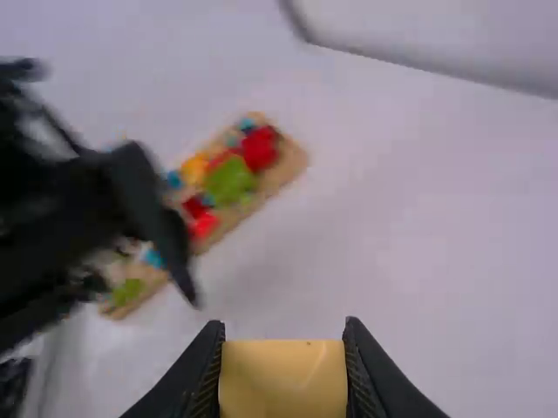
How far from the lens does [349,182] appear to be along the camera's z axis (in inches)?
16.48

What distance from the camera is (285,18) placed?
737 millimetres

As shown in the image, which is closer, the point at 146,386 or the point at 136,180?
the point at 136,180

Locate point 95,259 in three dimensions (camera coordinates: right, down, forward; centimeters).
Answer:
(-10.1, 2.6, 18.5)

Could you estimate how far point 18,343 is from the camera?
17.2 cm

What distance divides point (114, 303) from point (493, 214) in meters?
0.481

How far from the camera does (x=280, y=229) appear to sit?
1.412 ft

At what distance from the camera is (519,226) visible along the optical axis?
27.2 centimetres

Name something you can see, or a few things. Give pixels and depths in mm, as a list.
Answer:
- block (283, 379): 81 mm

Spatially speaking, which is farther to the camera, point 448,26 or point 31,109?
point 448,26

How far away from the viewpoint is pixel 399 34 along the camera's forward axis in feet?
1.654

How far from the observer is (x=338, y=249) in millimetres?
359

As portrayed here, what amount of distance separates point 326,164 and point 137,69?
0.463 meters

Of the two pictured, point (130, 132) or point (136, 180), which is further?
point (130, 132)

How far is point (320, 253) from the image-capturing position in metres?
0.369

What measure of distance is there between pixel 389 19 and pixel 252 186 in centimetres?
32.1

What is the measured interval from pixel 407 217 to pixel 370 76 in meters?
0.323

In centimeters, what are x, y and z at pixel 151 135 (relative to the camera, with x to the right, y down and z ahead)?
(-28.2, -17.0, 74.7)
